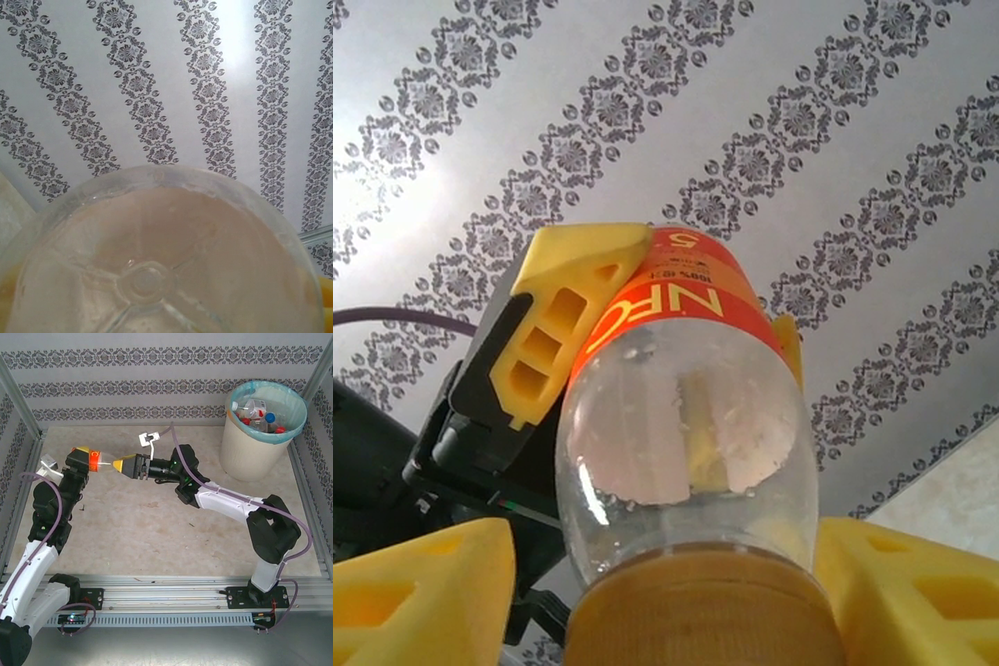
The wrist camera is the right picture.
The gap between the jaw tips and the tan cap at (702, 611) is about 2.8 cm.
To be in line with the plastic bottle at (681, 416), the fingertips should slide 0.3 cm right.
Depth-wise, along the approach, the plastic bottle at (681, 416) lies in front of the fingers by 1.1 cm.
